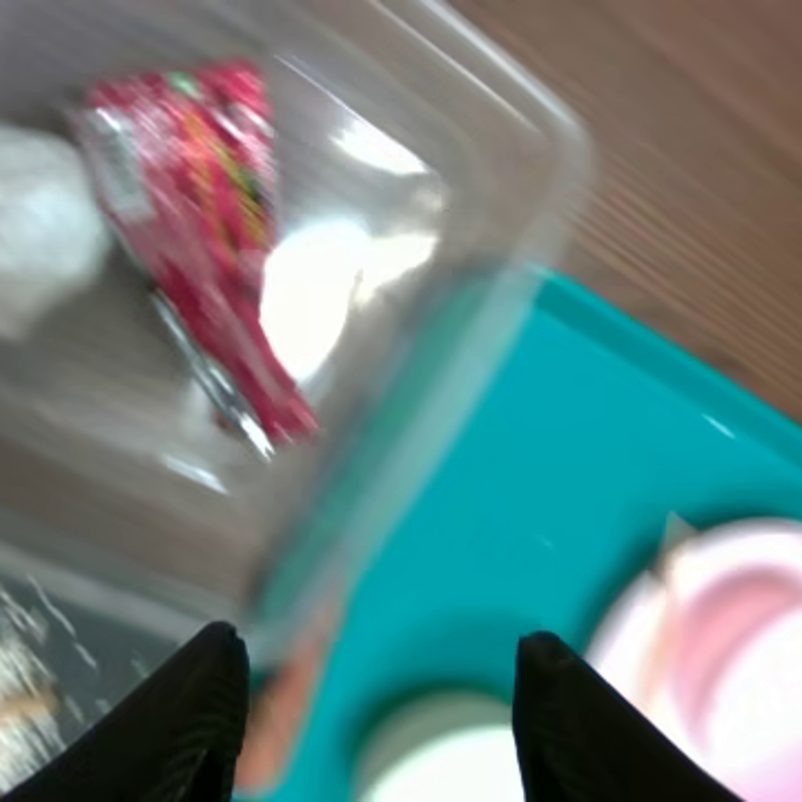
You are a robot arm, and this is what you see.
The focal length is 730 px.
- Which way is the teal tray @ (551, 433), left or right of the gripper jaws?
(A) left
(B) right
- B
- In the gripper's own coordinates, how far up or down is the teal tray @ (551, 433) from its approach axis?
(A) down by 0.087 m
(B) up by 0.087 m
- A
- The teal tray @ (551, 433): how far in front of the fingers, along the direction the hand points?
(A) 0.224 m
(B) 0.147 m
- A
